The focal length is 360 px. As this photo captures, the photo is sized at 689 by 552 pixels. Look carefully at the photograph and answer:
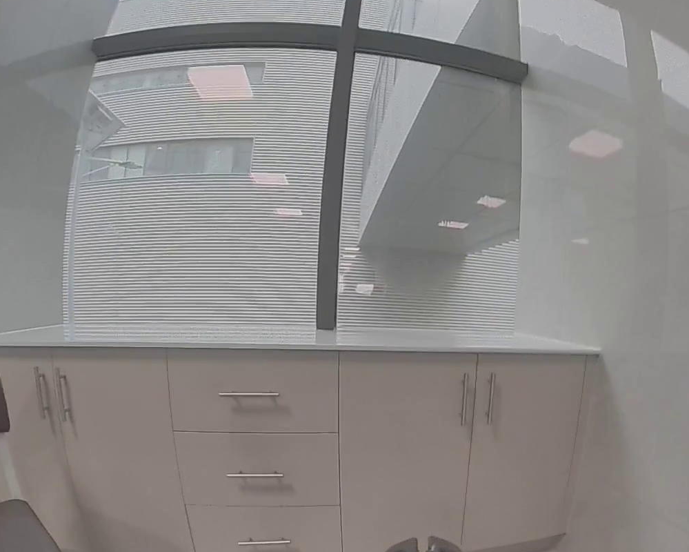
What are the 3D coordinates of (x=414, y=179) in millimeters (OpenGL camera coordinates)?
(283, 408, -1494)

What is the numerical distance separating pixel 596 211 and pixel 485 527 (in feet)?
3.595

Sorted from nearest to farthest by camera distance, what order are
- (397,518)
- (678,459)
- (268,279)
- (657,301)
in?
(678,459) < (657,301) < (397,518) < (268,279)

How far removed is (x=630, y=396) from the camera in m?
0.750

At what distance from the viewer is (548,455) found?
0.897m

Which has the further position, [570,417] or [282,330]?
[282,330]

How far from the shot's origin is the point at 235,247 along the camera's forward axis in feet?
4.602

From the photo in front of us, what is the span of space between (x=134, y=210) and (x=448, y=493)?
5.080 ft

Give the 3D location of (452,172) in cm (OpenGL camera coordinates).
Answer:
(45.0, 45.7, -150.7)

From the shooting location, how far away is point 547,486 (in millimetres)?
891

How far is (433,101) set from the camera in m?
1.530

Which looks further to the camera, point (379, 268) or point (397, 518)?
point (379, 268)

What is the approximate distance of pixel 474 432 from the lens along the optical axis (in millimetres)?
895

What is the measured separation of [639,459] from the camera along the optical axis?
0.666 m

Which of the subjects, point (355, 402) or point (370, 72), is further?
point (370, 72)

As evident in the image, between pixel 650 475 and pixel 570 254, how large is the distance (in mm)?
779

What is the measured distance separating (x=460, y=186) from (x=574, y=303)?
70.2cm

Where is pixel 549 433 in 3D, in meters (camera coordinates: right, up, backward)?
(0.620, -0.466, -0.900)

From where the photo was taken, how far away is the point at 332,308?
134.9 centimetres

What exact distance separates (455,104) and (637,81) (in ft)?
2.688

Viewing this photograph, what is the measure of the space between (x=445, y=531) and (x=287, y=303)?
0.980 m

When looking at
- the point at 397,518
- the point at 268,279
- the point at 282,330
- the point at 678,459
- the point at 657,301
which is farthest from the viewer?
the point at 268,279

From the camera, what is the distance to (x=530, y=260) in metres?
1.396
